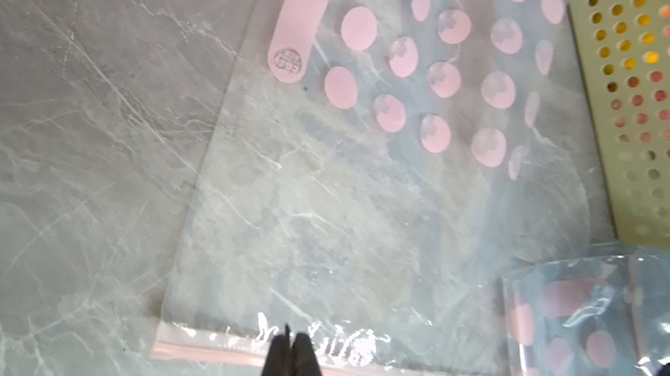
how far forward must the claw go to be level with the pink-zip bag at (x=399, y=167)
Something like 0.160 metres.
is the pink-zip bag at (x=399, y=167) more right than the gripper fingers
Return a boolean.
True
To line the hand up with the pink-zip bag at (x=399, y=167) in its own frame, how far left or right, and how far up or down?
It's 0.073 metres to the right and 0.042 metres down in the gripper's frame.
